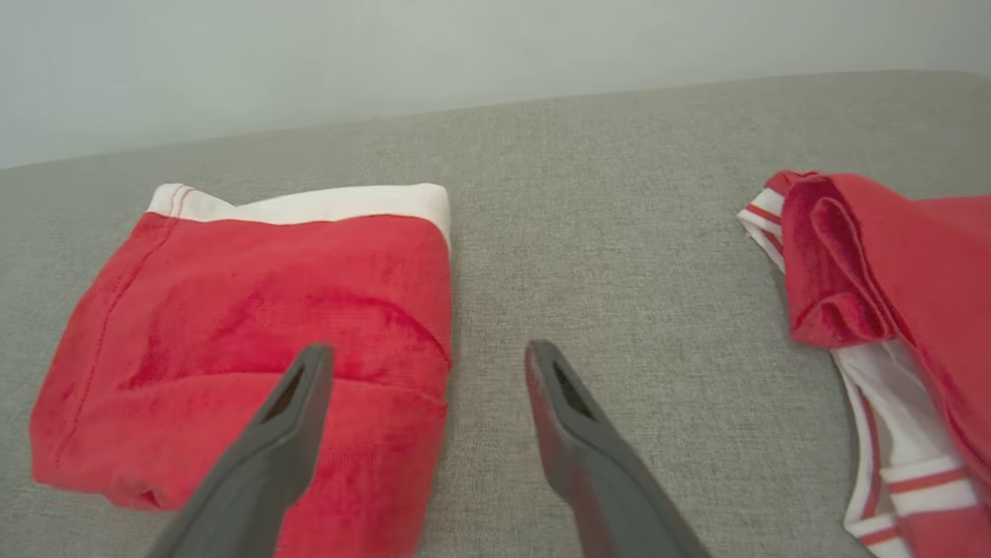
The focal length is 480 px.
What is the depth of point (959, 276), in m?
0.164
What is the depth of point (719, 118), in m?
0.303
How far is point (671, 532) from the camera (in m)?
0.064
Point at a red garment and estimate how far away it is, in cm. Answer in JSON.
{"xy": [232, 284], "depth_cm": 19.9}
